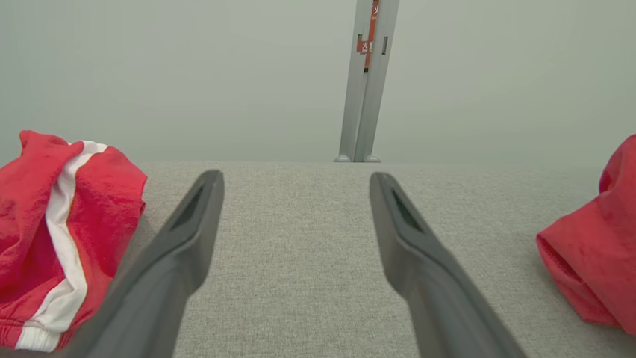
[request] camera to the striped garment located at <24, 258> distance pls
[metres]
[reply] approx. 0.216 m
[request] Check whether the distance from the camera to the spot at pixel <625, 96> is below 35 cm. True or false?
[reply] false
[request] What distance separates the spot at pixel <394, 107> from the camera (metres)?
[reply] approx. 0.787 m
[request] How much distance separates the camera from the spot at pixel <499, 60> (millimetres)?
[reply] approx. 770 mm
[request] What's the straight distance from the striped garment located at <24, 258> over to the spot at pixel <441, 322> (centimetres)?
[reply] approx. 25.7 cm
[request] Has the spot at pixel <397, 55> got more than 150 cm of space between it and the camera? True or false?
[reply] false
